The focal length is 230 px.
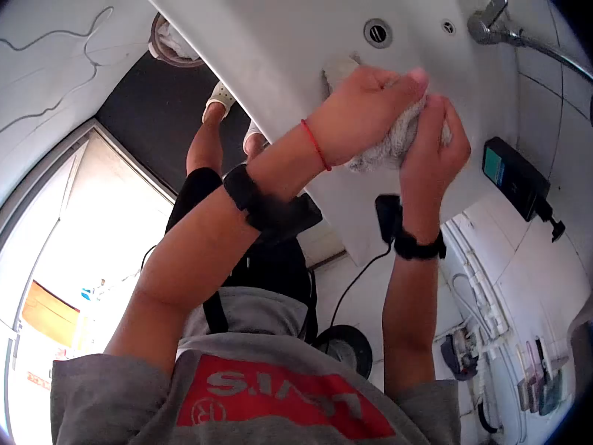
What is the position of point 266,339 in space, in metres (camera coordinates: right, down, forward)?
(-0.041, 0.170, 0.297)

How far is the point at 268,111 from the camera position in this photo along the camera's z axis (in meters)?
0.245

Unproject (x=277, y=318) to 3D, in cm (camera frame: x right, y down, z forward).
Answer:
(-3.3, 17.8, 39.6)

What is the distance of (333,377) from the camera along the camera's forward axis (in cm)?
21.8

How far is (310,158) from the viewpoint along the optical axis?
0.182 m

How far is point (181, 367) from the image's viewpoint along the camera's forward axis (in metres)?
0.178

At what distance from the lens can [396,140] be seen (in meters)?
0.175

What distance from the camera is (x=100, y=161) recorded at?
88.2 centimetres

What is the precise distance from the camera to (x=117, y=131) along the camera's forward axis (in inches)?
34.30

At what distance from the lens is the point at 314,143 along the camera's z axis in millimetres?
172

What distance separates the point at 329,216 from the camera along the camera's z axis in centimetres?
39.7
